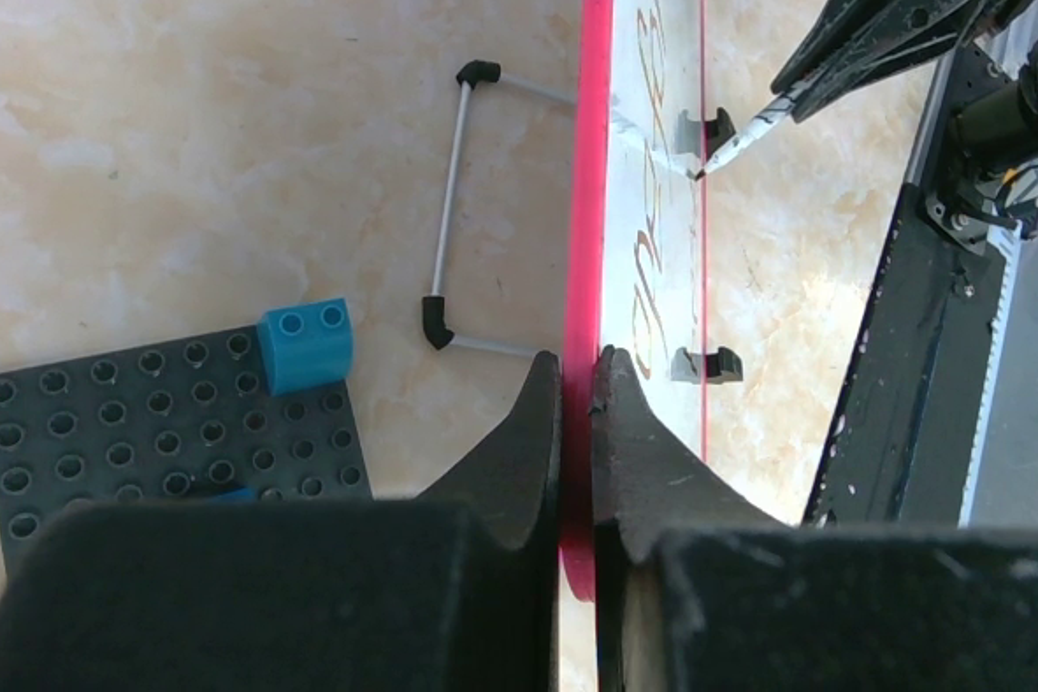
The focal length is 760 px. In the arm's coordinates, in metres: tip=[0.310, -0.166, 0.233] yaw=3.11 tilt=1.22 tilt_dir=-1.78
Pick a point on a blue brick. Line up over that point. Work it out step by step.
Blue brick: at (304, 332)
Going straight down, the gripper lands at: (366, 449)
Offset right in the image ≈ -0.036 m
Offset up in the image ≈ 0.040 m
Image right, in the arm's axes = (cos(yaw), sin(yaw)) = (cos(3.11), sin(3.11)) = (-1.000, 0.032)
Image up, in the arm's axes = (-sin(yaw), cos(yaw)) = (-0.032, -1.000)
Move = offset right · image right + offset up · image up = -0.036 · (-1.000, 0.032) + 0.040 · (-0.032, -1.000) = (0.035, -0.041) m
Target = tip + move = (0.310, -0.166) + (0.035, -0.041) = (0.345, -0.207) m
Length of the move = √(0.035² + (-0.041)²) = 0.054 m
Already lined up (within 0.02 m)? 0.054 ≥ 0.02, so no
